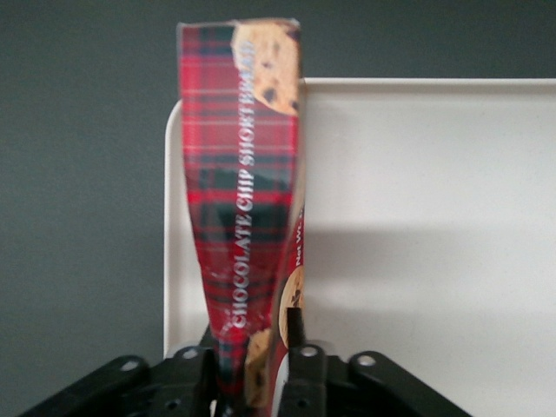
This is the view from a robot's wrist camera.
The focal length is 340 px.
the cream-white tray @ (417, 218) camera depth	18.1 cm
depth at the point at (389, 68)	17.8 cm
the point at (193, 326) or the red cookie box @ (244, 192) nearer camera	The red cookie box @ (244, 192)
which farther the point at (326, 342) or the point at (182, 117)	The point at (326, 342)
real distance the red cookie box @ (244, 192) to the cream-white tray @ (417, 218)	12.7 cm
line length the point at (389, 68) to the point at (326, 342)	15.0 cm
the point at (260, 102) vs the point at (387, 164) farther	The point at (387, 164)
